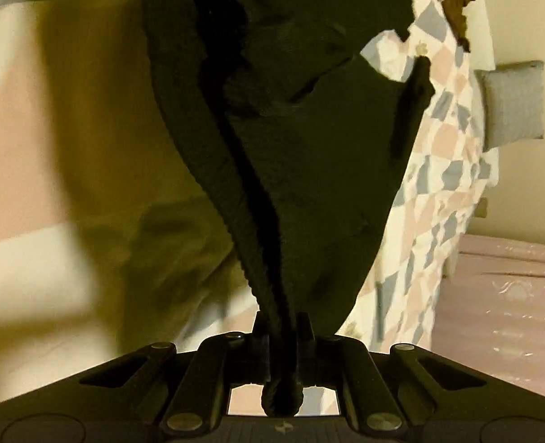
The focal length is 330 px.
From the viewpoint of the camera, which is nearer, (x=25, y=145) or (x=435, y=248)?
(x=25, y=145)

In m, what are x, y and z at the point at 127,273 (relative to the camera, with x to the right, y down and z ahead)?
(-0.091, 0.031, 0.198)

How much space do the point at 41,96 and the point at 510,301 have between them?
2055 mm

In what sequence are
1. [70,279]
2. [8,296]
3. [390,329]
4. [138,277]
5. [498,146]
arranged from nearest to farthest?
[8,296] → [70,279] → [138,277] → [390,329] → [498,146]

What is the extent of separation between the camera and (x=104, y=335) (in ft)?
0.603

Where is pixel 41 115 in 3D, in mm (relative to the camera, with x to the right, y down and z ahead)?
(-123, -59, 143)

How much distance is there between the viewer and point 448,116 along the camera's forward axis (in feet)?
3.095

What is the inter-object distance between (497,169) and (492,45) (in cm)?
67.1

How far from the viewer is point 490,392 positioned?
0.056 m

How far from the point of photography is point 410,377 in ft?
0.233

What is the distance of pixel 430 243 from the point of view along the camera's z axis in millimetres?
959

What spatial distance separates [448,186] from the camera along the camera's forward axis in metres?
1.030

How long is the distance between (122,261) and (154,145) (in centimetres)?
7.5

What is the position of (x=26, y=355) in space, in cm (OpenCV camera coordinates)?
(-13.6, 6.9, 13.8)

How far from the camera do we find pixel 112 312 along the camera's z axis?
189mm

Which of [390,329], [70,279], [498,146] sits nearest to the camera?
[70,279]

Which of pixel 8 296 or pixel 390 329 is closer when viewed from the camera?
pixel 8 296

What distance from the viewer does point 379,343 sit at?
62.0 cm

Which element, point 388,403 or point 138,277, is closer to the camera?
point 388,403

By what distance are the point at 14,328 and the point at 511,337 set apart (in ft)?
6.299

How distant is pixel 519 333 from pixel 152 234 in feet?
6.131

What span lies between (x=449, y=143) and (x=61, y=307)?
3.663 ft

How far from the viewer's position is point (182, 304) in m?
0.238
